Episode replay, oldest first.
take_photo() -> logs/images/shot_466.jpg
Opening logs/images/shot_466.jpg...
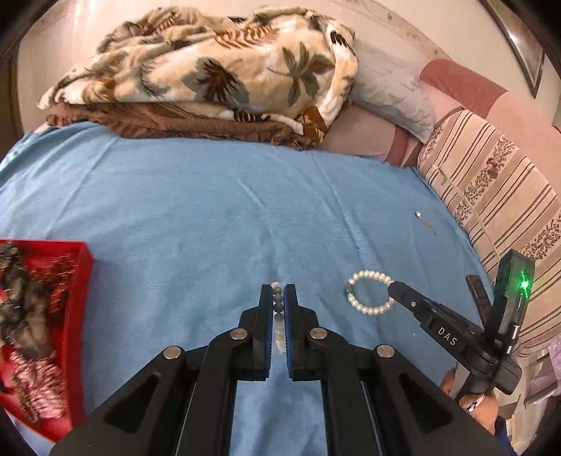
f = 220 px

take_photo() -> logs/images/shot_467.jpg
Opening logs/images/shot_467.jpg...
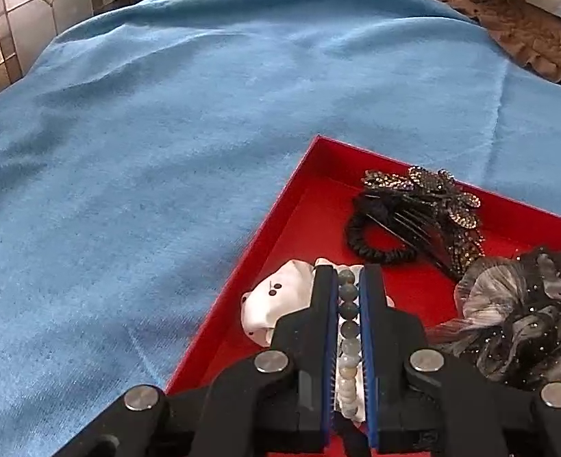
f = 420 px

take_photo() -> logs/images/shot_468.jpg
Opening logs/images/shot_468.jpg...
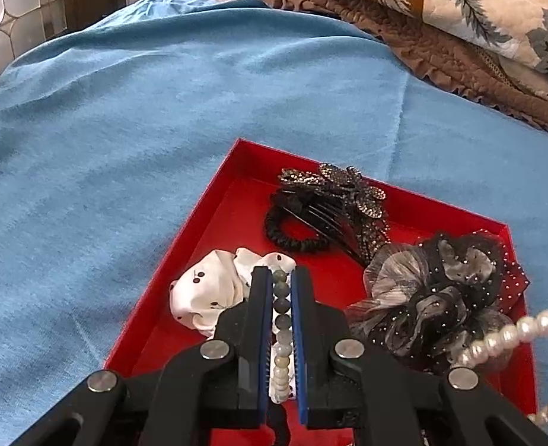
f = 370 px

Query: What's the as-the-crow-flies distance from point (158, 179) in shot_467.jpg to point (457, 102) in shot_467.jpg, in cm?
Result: About 30.3 cm, straight-line.
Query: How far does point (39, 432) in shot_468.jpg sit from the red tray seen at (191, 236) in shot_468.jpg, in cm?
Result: roughly 17.4 cm
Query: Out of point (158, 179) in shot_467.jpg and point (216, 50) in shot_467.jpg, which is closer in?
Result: Point (158, 179) in shot_467.jpg sits closer.
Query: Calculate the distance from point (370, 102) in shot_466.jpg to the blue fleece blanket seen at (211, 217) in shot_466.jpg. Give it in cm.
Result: Looks like 50.3 cm.
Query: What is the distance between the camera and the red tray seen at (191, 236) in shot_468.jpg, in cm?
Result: 22.3 cm.
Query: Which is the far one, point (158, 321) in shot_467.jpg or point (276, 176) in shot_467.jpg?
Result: Point (276, 176) in shot_467.jpg is more distant.
